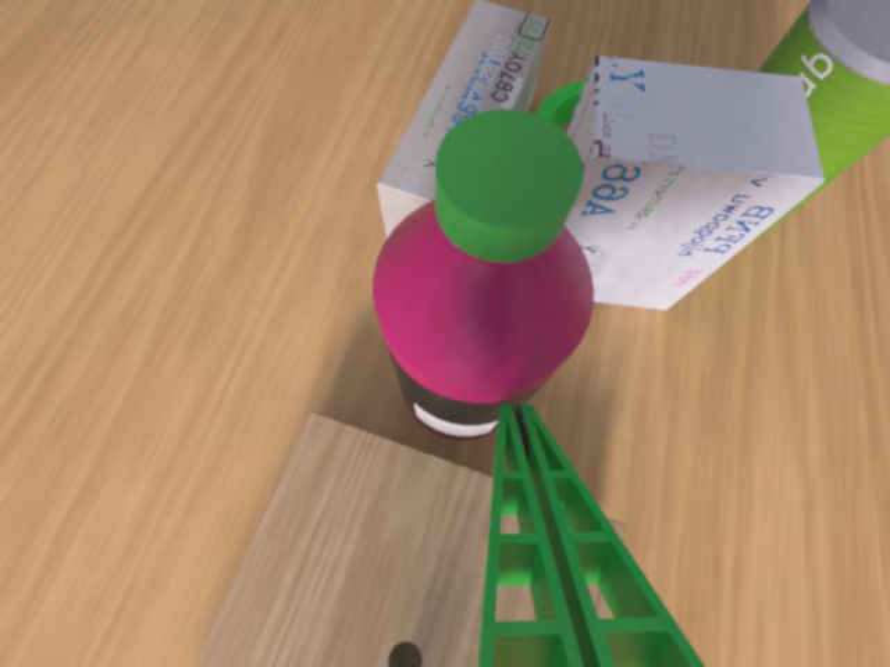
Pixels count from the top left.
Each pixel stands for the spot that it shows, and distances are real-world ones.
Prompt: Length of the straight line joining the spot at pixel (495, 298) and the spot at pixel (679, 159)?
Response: 4 inches.

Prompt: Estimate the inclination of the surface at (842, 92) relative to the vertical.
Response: 0 degrees.

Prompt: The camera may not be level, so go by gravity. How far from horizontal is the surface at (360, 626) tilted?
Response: 0 degrees.

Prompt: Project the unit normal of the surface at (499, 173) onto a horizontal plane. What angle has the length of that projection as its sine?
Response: 0 degrees.

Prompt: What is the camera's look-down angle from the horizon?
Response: 70 degrees.

